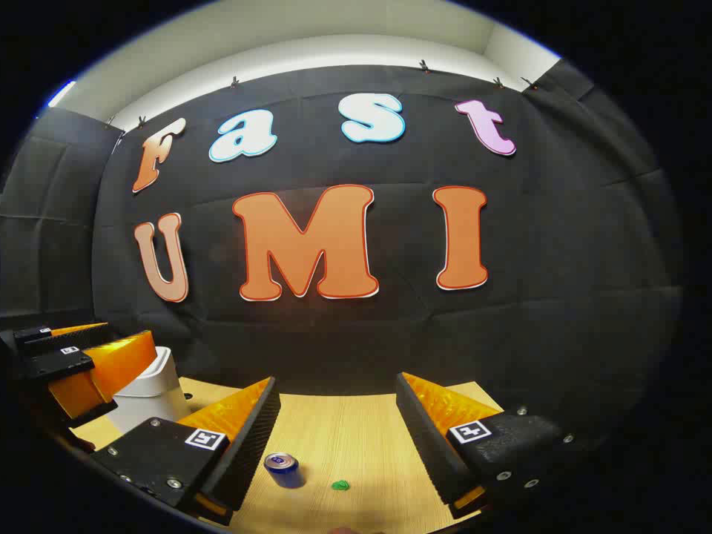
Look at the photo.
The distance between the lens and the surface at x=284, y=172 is 55.9 cm.
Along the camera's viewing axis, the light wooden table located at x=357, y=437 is 43.1 cm out.
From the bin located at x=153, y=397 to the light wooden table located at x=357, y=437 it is 46.5 cm.
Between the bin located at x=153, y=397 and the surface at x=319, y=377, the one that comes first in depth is the bin located at x=153, y=397.
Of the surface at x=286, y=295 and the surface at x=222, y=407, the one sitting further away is the surface at x=286, y=295.
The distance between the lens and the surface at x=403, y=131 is 55.5 cm.
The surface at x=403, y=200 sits 55.9 cm from the camera.
